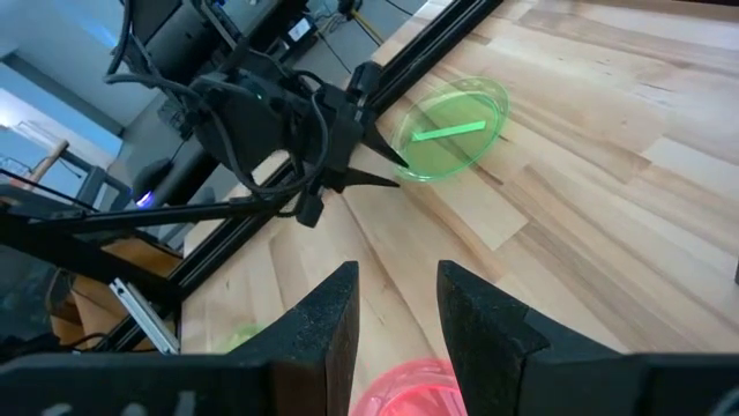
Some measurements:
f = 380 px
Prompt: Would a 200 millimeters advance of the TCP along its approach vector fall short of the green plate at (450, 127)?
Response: Yes

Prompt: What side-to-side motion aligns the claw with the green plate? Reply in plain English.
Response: 91 millimeters to the right, approximately.

